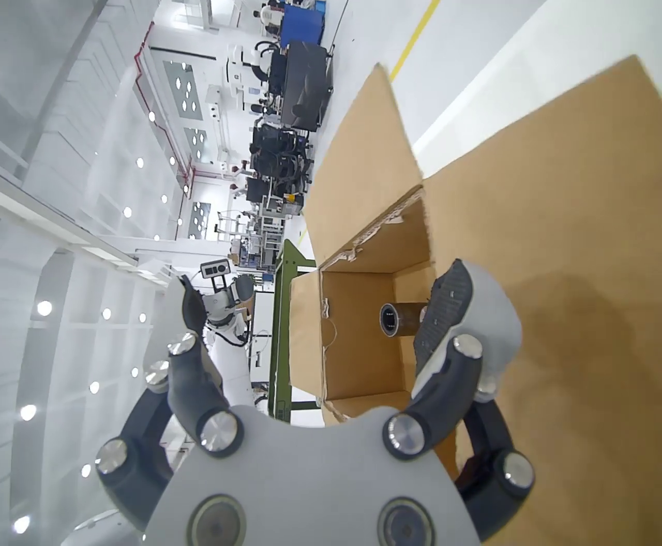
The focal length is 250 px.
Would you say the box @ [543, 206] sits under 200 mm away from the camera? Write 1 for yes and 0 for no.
1
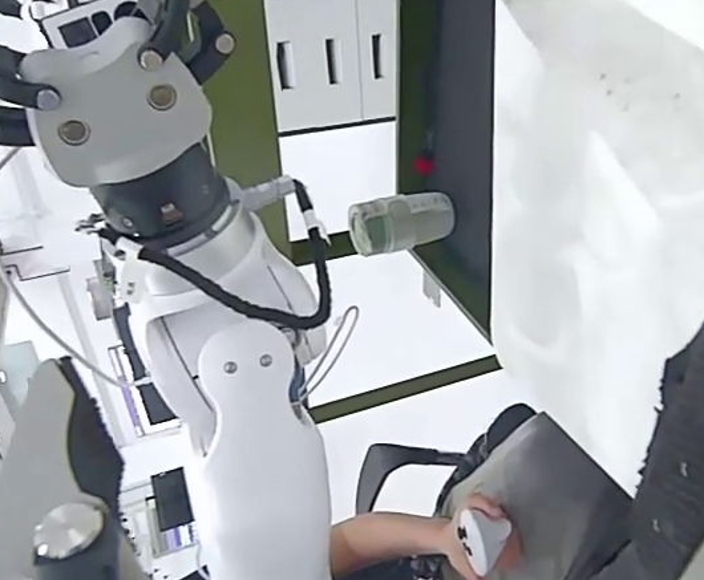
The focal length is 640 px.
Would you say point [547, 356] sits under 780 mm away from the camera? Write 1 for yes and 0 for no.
1
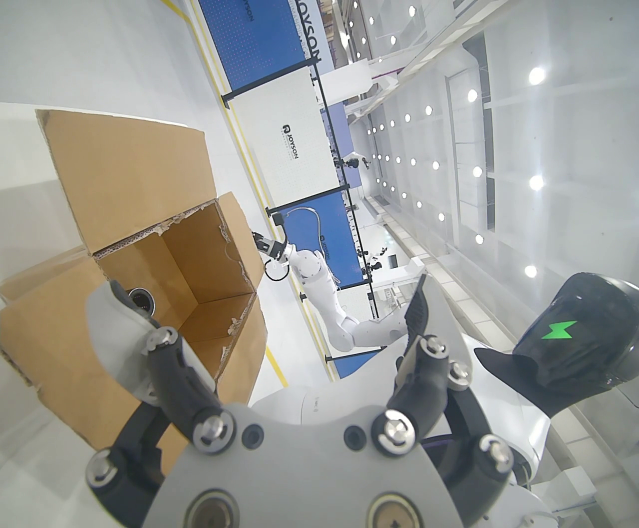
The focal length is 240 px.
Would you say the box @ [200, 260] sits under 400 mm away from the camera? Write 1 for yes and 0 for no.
0
